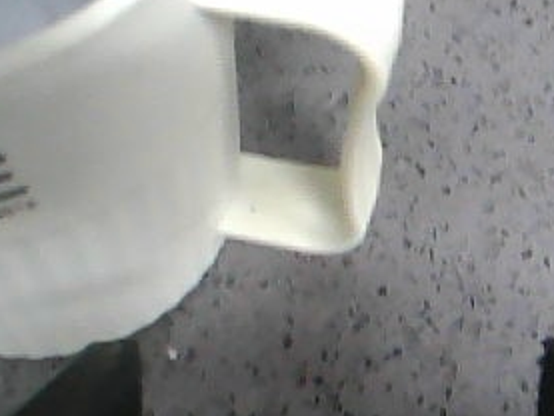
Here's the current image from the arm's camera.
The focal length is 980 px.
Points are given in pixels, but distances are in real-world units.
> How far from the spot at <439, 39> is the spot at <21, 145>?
Approximately 0.128 m.
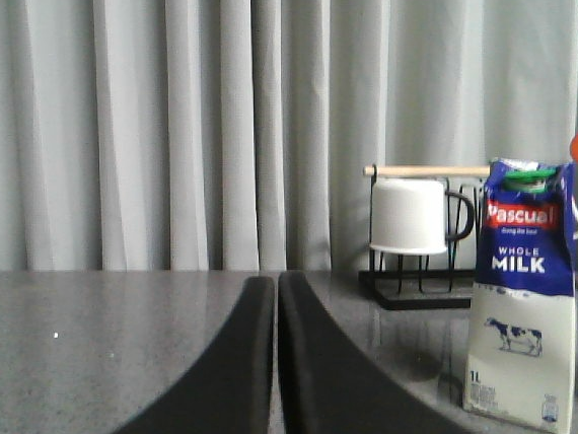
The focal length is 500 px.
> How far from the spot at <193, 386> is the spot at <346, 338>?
Approximately 0.028 m.
